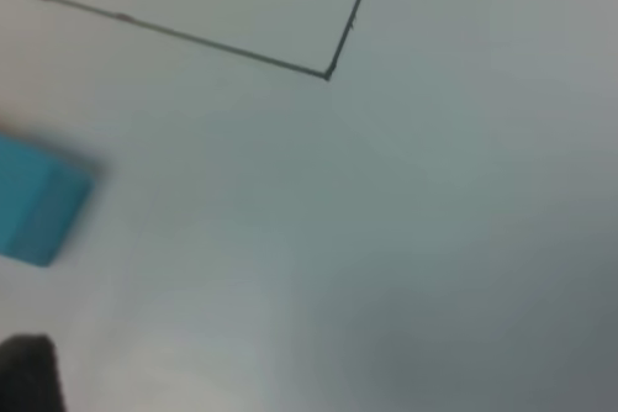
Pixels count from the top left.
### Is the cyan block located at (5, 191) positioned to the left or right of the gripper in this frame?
Left

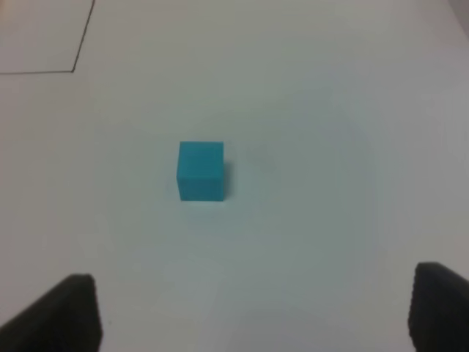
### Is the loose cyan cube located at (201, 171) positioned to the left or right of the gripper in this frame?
Left

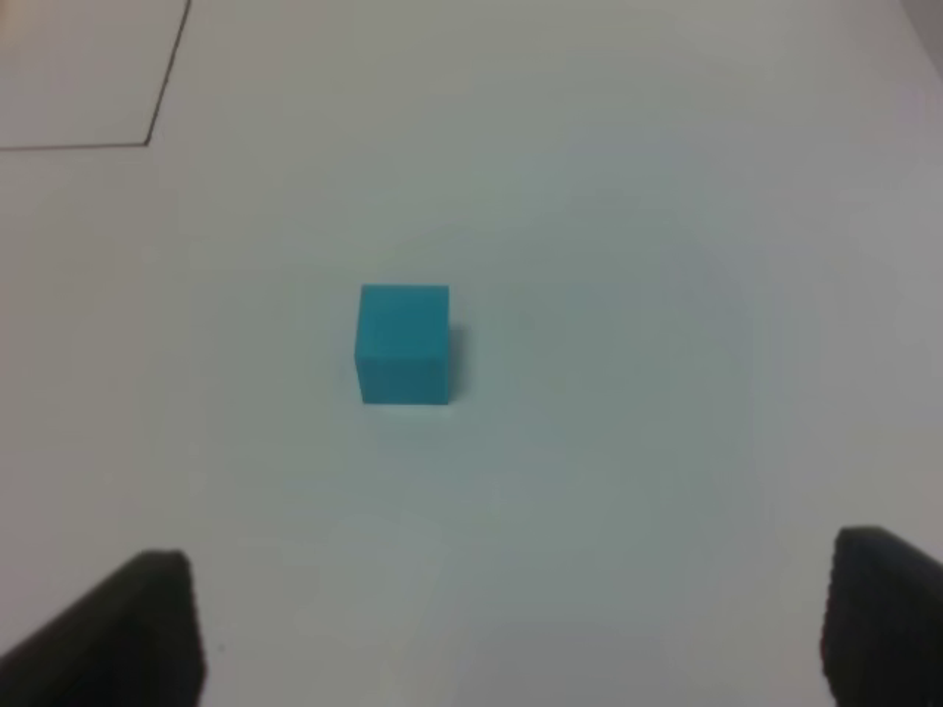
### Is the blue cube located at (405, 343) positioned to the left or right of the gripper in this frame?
Left

